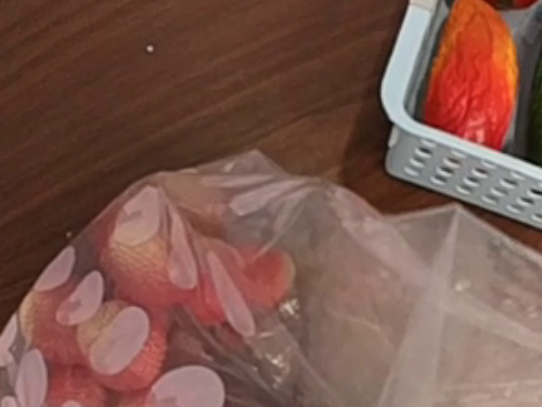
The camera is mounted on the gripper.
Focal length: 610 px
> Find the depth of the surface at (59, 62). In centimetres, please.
37.0 centimetres.
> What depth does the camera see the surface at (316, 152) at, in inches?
13.6 inches.
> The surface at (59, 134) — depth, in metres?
0.355 metres.
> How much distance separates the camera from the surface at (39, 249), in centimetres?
33.4 centimetres.
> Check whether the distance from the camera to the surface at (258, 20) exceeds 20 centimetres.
Yep.
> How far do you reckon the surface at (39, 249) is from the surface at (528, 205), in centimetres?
26.8 centimetres.
